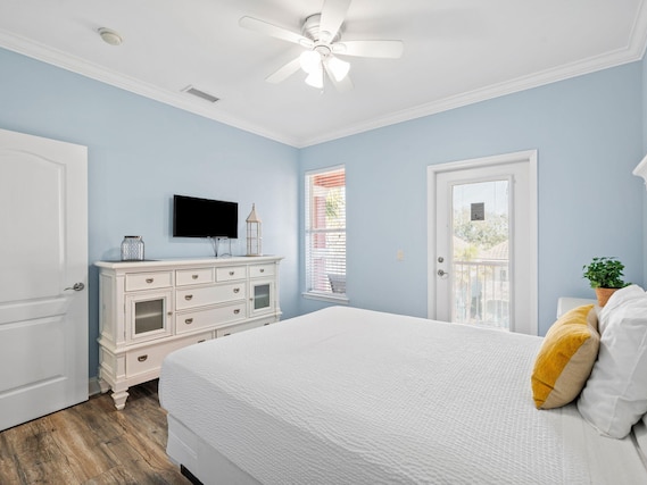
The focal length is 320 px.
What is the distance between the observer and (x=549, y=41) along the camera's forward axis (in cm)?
226

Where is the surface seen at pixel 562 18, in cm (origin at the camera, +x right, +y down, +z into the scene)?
(154, -145, 203)

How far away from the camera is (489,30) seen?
2156mm

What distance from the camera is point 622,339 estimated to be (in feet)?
3.11

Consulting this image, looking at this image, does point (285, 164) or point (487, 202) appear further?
point (285, 164)

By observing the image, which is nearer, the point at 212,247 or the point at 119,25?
the point at 119,25

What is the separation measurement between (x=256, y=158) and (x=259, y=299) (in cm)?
174

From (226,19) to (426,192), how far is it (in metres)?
2.32

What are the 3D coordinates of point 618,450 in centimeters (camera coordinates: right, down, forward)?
(80, 57, 85)

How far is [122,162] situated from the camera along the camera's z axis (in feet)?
9.62

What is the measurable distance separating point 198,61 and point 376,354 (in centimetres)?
258

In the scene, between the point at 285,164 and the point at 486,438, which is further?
the point at 285,164

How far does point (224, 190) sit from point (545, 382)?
3402mm

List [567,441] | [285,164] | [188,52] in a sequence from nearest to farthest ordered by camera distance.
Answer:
[567,441] → [188,52] → [285,164]

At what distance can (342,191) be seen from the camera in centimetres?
421

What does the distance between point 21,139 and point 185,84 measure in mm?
1299

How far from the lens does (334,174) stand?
4314 mm

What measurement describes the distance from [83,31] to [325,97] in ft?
6.27

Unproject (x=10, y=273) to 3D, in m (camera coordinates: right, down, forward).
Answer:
(-2.12, 0.21, 2.29)

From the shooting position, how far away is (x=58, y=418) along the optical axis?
2.37 meters

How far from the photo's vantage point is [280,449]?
1.14 m

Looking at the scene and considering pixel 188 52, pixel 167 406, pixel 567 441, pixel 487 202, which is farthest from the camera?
pixel 487 202

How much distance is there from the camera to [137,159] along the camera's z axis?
3.02 m
